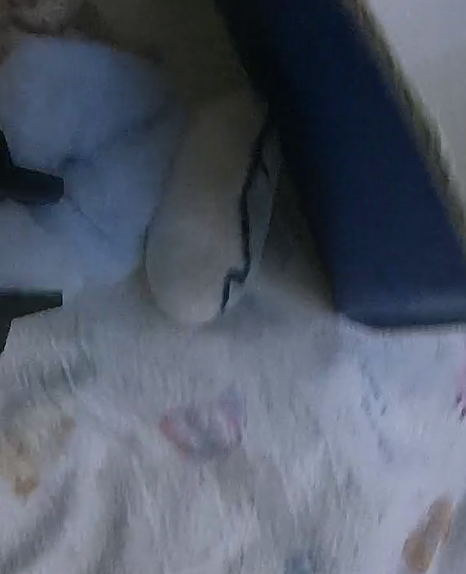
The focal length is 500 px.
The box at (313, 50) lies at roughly 71 millimeters from the camera.
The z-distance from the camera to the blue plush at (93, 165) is 113 millimeters.
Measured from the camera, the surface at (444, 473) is 161 millimeters away.
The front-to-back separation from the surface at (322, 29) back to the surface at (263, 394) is 85 millimeters.
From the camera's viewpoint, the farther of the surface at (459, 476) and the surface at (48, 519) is the surface at (459, 476).
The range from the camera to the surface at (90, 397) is 137 millimeters.
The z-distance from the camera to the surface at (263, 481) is 143 millimeters.
